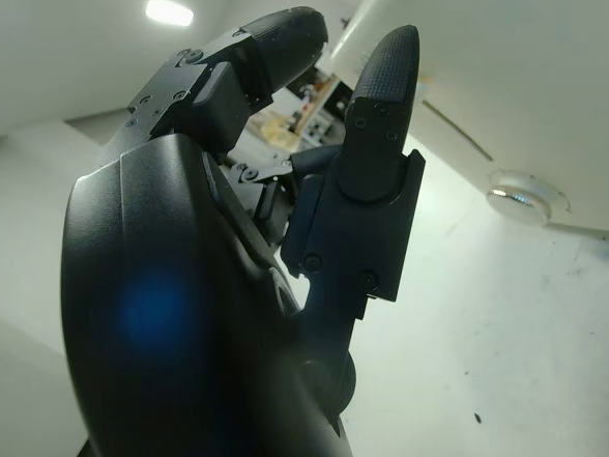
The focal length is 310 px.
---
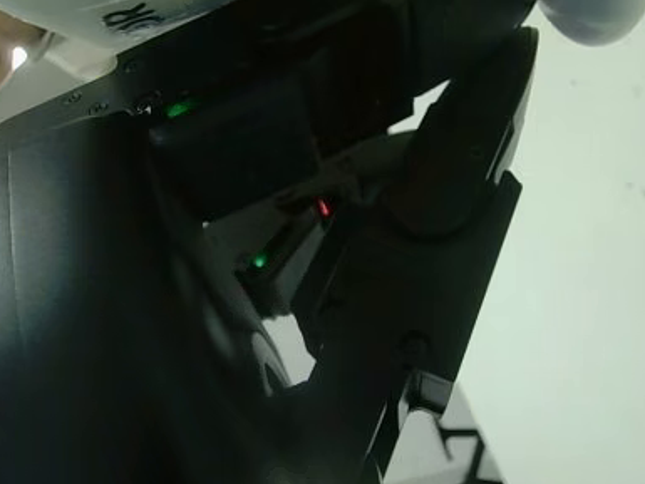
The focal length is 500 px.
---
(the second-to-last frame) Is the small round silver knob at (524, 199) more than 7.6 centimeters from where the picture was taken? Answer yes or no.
yes
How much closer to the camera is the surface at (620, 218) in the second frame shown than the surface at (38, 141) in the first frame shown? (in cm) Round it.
218 centimeters
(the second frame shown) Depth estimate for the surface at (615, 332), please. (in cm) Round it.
17 centimeters
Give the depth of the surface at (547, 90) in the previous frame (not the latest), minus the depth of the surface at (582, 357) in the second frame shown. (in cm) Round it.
-10 centimeters
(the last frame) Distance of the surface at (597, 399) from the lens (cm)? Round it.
20 centimeters
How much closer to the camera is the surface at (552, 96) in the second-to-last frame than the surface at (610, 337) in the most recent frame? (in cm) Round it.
7 centimeters
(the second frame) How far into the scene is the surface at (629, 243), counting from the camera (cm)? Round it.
15 centimeters
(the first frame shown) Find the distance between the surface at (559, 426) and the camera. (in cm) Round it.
13 centimeters
